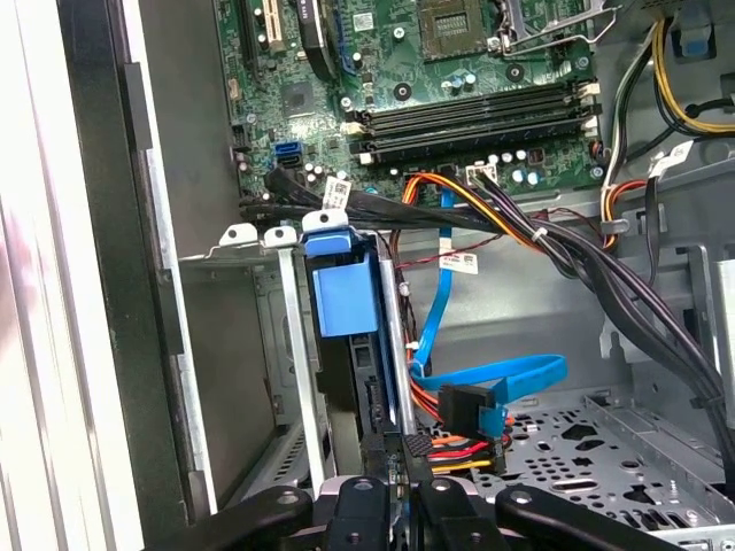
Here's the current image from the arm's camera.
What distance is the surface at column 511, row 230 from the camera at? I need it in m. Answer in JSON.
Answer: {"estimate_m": 0.251}
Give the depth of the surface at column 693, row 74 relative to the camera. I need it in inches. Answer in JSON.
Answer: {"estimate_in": 11.8}
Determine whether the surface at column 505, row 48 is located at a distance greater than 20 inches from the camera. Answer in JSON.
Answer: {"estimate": false}
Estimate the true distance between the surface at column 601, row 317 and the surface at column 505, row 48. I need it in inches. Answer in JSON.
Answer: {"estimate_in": 7.6}
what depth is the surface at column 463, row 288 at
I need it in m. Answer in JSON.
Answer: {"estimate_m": 0.325}
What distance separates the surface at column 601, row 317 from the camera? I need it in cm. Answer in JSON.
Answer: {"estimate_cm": 31.7}
